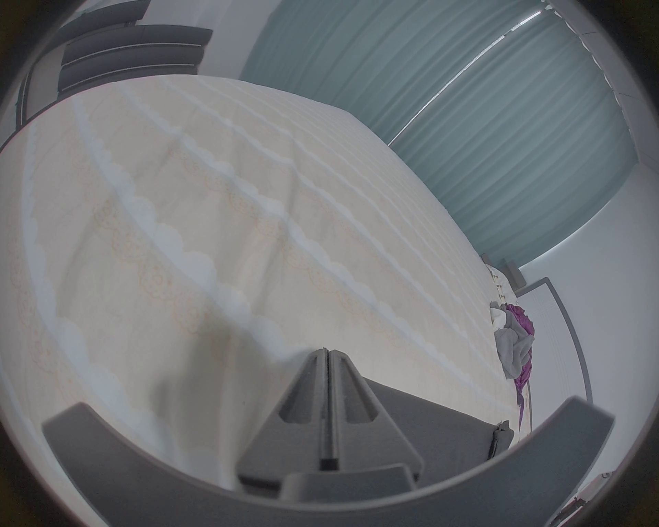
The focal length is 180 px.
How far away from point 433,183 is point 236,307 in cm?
156.1

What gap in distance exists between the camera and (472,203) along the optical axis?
3.824 ft

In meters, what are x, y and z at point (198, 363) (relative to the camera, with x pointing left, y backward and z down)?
(0.062, -0.066, 0.047)

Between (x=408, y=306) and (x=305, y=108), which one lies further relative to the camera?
(x=305, y=108)

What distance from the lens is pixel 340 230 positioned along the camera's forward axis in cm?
18.1

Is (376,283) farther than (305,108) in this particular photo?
No

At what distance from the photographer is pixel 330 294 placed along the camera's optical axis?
0.134 meters

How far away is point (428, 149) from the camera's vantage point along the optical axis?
1.073 meters

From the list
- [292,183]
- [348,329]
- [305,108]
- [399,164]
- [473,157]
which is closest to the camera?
[348,329]

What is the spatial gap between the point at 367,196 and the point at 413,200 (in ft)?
0.927

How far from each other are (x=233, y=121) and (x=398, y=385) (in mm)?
347

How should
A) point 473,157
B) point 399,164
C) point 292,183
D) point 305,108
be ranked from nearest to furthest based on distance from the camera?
point 292,183
point 305,108
point 399,164
point 473,157

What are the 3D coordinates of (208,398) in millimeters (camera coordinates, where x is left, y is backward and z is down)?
(56, -61, 63)

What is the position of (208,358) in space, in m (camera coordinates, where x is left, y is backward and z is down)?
(0.058, -0.070, 0.046)

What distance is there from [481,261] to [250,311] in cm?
141.8

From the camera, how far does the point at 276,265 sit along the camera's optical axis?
4.68 inches

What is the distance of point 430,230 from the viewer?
0.416 metres

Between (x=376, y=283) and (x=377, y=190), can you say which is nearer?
(x=376, y=283)

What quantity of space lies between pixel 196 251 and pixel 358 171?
12.12 inches

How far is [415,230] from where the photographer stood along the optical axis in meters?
0.330

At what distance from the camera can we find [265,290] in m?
0.106

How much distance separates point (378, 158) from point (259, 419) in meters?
0.628

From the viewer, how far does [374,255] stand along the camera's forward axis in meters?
0.195
